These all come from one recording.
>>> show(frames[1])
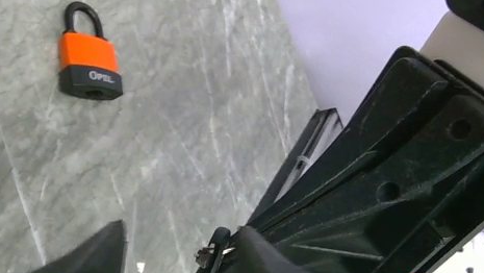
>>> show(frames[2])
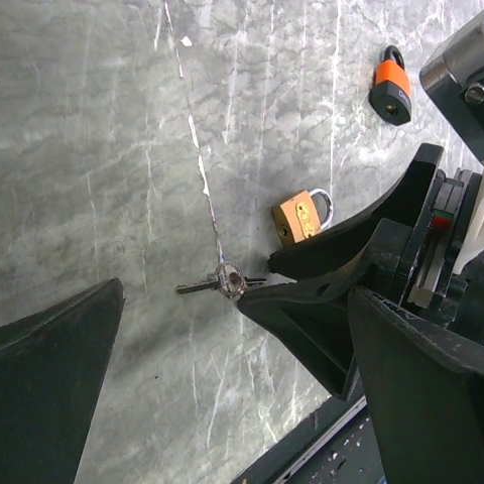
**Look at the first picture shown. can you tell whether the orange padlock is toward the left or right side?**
Left

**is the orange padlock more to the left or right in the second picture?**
Right

